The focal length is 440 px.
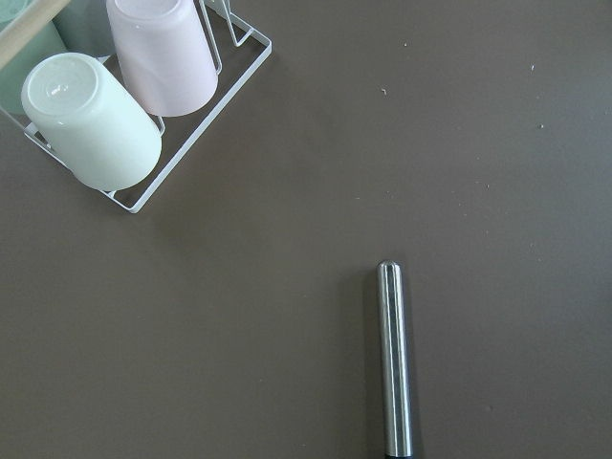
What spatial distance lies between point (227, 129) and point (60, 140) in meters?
0.188

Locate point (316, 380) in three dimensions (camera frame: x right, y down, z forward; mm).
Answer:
(9, 138, 415)

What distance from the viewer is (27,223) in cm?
42.3

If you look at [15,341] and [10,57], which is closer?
[10,57]

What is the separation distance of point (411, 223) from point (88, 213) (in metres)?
0.318

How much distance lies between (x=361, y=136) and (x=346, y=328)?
19.8cm

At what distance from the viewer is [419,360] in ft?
1.396

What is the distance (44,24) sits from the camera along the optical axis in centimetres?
28.3

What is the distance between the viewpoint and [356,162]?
1.513 feet

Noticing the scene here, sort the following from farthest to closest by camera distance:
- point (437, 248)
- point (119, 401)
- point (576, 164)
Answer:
point (576, 164) → point (437, 248) → point (119, 401)

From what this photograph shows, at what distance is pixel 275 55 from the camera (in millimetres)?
478

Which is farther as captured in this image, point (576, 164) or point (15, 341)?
point (576, 164)

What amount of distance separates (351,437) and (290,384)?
73mm

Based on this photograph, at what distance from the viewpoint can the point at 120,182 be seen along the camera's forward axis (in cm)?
34.4

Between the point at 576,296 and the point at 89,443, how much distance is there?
48.3 centimetres

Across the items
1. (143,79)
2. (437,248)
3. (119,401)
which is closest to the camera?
(143,79)

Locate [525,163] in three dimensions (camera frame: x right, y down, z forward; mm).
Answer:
(234, -74, 476)

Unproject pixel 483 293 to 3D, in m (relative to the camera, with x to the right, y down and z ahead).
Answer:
(0.176, 0.061, 0.444)

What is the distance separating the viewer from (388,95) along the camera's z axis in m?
0.479

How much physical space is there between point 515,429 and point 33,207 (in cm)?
50.6

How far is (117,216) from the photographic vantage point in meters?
0.431

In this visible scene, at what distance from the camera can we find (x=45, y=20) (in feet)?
0.925

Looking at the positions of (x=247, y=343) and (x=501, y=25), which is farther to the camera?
(x=501, y=25)
